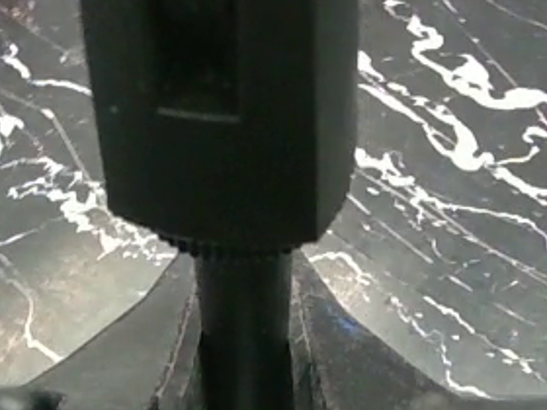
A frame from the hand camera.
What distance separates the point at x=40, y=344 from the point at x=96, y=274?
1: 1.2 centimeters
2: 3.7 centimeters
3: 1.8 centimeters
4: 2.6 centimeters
2
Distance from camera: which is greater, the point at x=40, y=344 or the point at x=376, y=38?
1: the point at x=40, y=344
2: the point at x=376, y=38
2
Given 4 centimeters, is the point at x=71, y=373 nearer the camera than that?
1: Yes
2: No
2
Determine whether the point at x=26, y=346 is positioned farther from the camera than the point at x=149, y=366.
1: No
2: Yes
2
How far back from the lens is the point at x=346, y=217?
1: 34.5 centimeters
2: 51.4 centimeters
1
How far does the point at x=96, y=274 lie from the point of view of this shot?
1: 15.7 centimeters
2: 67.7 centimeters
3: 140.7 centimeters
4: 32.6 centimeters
4
